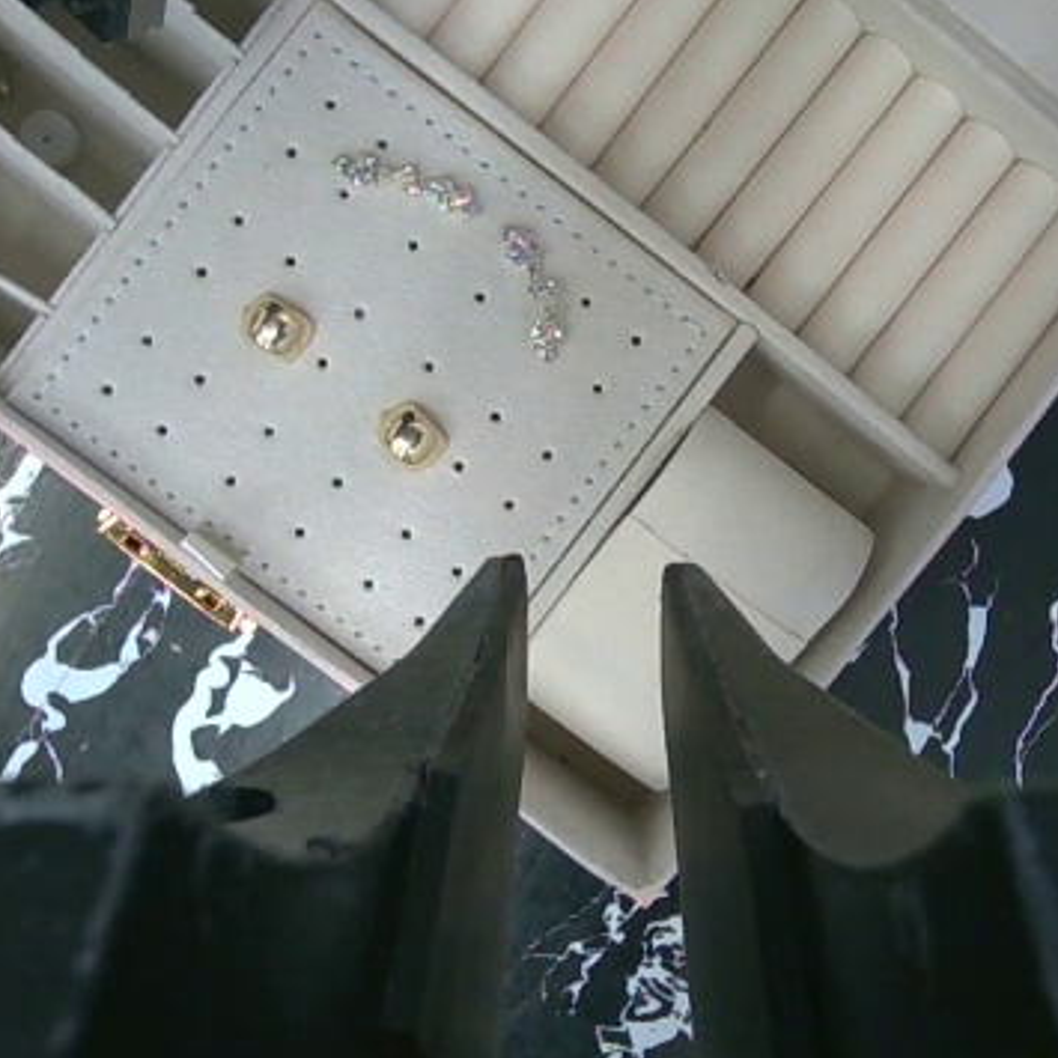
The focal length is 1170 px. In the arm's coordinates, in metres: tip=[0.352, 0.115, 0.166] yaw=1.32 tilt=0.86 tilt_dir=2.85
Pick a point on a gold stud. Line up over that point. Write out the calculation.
Gold stud: at (409, 433)
Going straight down, the gripper lands at: (579, 527)
Offset right in the picture ≈ -0.032 m
Offset up in the picture ≈ 0.019 m
Picture right, in the arm's axes = (cos(yaw), sin(yaw)) = (cos(1.32), sin(1.32)) = (0.248, 0.969)
Picture up, in the arm's axes = (-sin(yaw), cos(yaw)) = (-0.969, 0.248)
Move = offset right × picture right + offset up × picture up = -0.032 × (0.248, 0.969) + 0.019 × (-0.969, 0.248) = (-0.026, -0.026) m
Goal = tip + move = (0.352, 0.115) + (-0.026, -0.026) = (0.326, 0.089) m
Distance to move = √((-0.026)² + (-0.026)²) = 0.037 m
Lined up before the move (within 0.02 m)? 0.037 ≥ 0.02, so no
